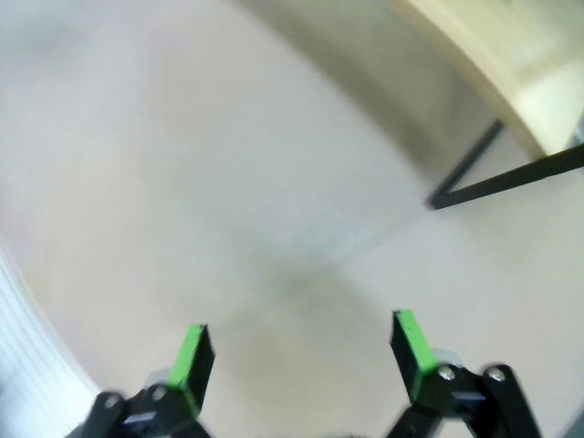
[request] I'd like the distance from the camera to the spot at pixel (311, 254).
[reply] The spot at pixel (311, 254) appears at a camera distance of 28.4cm.
[request] Determine the distance from the spot at pixel (161, 66) to the spot at pixel (296, 145).
[reply] The segment joining the spot at pixel (161, 66) and the spot at pixel (296, 145) has a length of 16.6cm.
[request] 70cm: is the spot at pixel (44, 96) farther than that from the camera?
[reply] No.
[request] what is distance between the spot at pixel (44, 96) and the spot at pixel (241, 40)
[reply] The 3D distance between the spot at pixel (44, 96) and the spot at pixel (241, 40) comes to 24.6cm.
[request] I want to know how far the spot at pixel (296, 145) is from the camera.
[reply] Along the camera's viewing axis, the spot at pixel (296, 145) is 29.0cm out.
[request] The spot at pixel (452, 303) — depth?
[reply] In this image, the depth of the spot at pixel (452, 303) is roughly 28.2cm.
